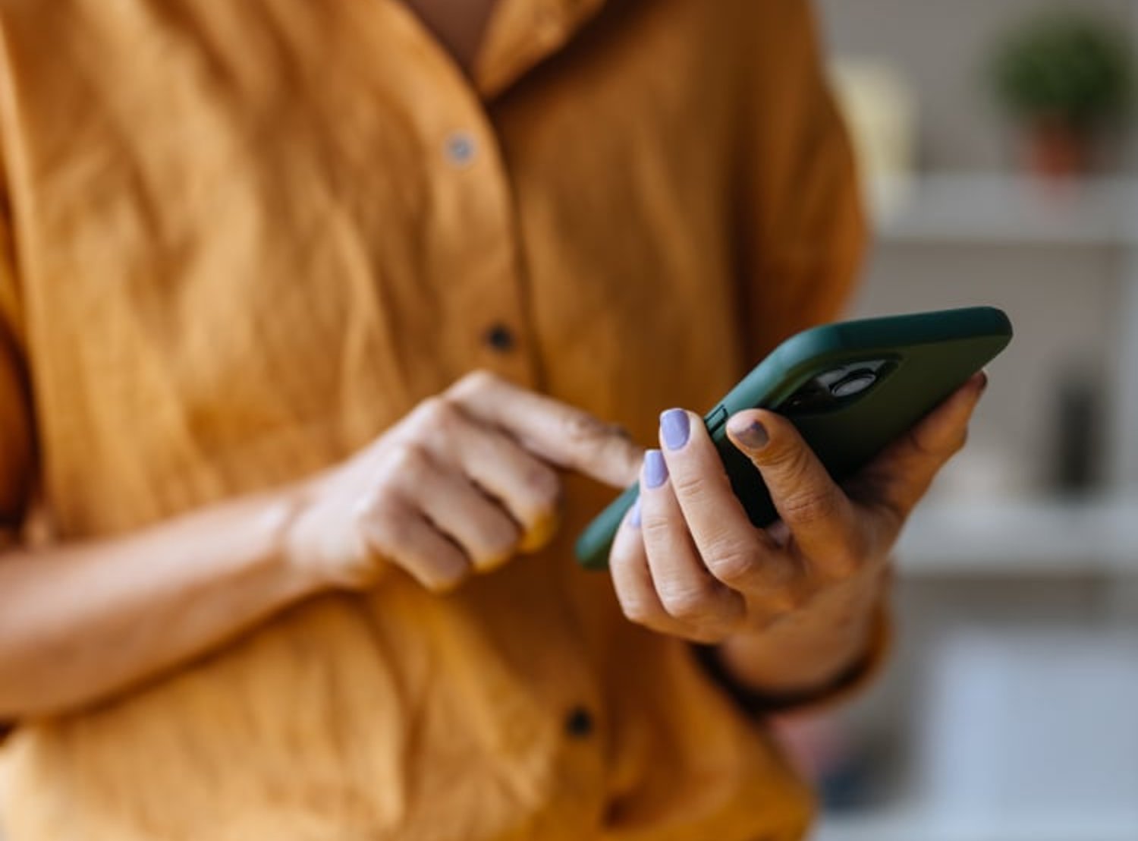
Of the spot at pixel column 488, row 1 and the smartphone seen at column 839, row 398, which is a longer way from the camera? Farther: the spot at pixel column 488, row 1
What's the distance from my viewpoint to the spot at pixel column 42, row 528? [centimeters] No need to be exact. Approximately 83 cm.
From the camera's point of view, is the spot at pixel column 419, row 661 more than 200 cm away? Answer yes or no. No.
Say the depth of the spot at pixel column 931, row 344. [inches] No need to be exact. 25 in.
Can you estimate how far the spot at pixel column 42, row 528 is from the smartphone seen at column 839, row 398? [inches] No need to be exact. Somewhere around 13 in.
